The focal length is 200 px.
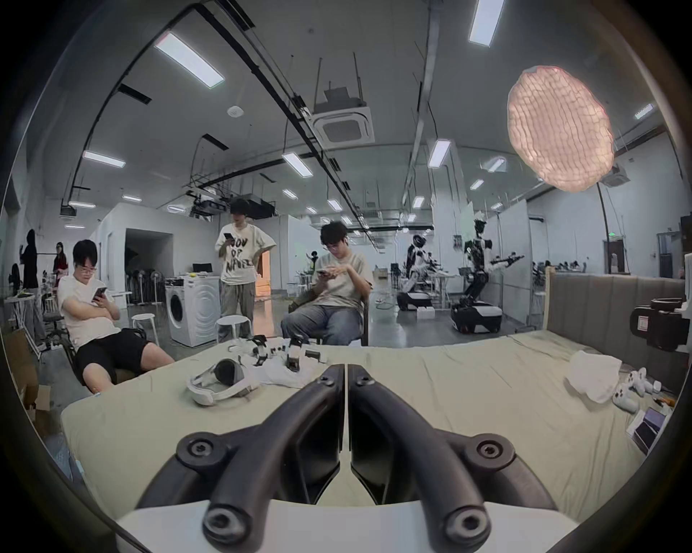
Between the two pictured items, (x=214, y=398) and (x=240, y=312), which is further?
(x=240, y=312)

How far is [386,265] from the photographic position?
7559 millimetres

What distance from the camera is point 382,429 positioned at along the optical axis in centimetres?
6.3

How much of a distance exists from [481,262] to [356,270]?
1.862 meters

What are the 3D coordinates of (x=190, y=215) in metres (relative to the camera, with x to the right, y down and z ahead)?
(-5.826, -2.298, 5.990)

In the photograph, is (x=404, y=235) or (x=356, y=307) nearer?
(x=356, y=307)

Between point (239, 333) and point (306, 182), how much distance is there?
22.455 ft

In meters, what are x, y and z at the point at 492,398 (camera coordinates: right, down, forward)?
(0.451, 0.374, 0.449)

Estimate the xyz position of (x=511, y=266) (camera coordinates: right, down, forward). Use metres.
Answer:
(2.610, -0.160, 2.538)

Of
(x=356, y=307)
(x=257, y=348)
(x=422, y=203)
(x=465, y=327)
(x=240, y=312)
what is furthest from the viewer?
(x=422, y=203)

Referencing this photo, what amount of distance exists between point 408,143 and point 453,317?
18.363 ft

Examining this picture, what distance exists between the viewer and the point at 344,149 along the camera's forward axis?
19.531ft

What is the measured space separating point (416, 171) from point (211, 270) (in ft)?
26.649

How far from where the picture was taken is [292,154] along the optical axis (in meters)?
3.789

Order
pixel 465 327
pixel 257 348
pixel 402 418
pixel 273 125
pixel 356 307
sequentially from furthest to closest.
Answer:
pixel 273 125 > pixel 465 327 > pixel 356 307 > pixel 257 348 > pixel 402 418

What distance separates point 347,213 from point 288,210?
2.455 m

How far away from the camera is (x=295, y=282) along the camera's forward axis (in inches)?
285.02

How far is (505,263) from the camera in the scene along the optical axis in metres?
2.120

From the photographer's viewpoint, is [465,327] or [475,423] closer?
[475,423]

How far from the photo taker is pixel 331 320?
4.556 ft

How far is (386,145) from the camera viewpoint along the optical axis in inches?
219.66

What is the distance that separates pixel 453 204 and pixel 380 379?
6207 mm

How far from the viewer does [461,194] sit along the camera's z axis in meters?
5.297
